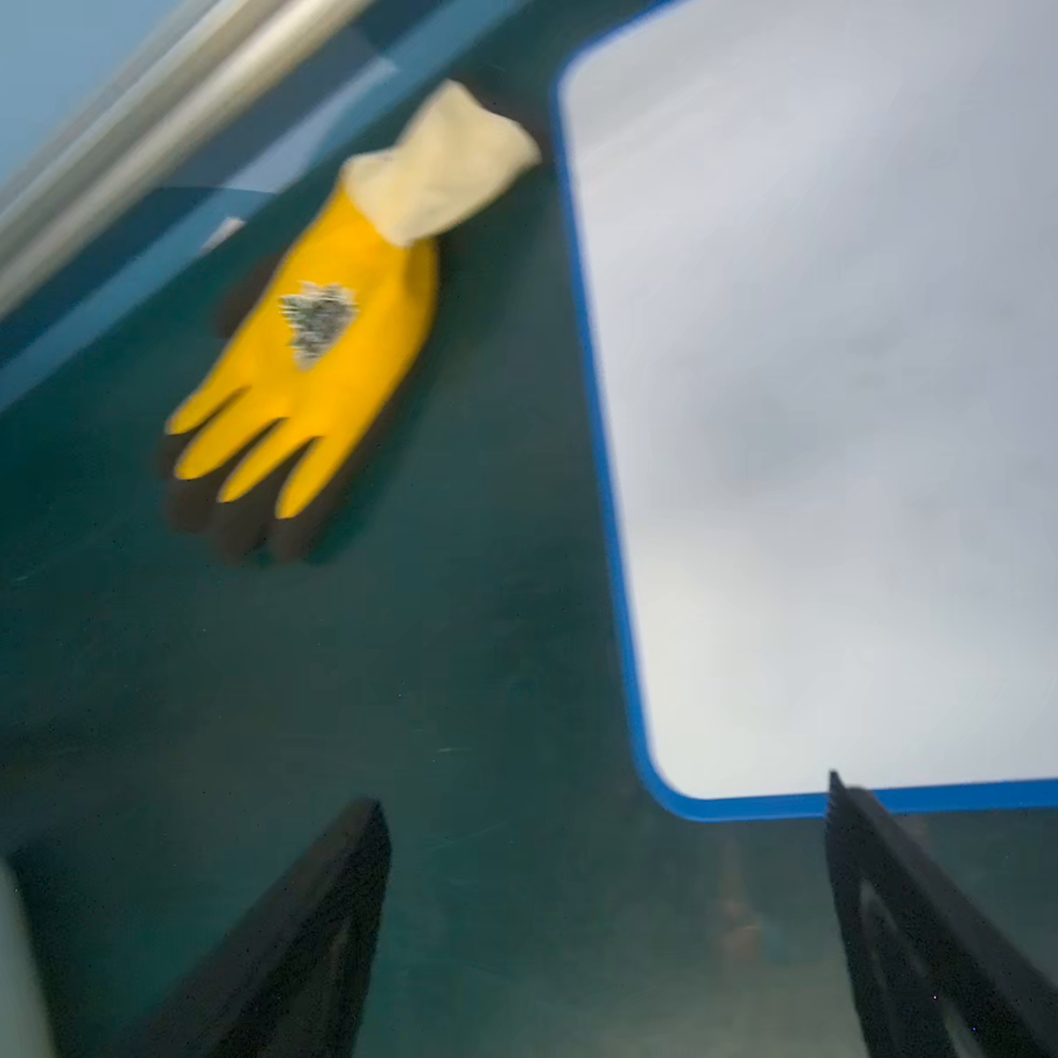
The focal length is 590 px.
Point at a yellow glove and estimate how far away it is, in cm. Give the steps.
Location: (265, 431)
Edge pixels: (212, 530), (468, 93)
Size in pixels = √((468 - 212)² + (530 - 93)²) = 506 px
Actual size ≈ 23.1 cm
Depth = focal length × actual size / size in pixels = 590 × 23.1 / 506 = 26.9 cm
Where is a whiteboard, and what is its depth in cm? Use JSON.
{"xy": [1017, 453], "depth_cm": 18.1}
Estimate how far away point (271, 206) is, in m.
0.370
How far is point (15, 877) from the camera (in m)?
0.331
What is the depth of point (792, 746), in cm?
18.8
